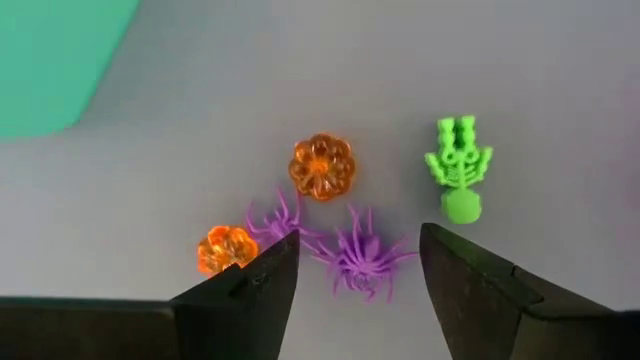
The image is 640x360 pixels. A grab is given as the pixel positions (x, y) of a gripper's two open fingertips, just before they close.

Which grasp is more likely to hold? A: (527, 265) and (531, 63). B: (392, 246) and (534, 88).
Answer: B

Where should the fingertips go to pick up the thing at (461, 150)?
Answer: [[390, 161], [514, 177]]

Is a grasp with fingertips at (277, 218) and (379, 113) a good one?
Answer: Yes

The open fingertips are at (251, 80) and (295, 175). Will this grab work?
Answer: No

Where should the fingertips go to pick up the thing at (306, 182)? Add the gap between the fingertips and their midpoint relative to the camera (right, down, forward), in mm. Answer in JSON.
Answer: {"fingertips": [[290, 71], [354, 256]], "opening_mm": 71, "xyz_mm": [0, -6, 118]}

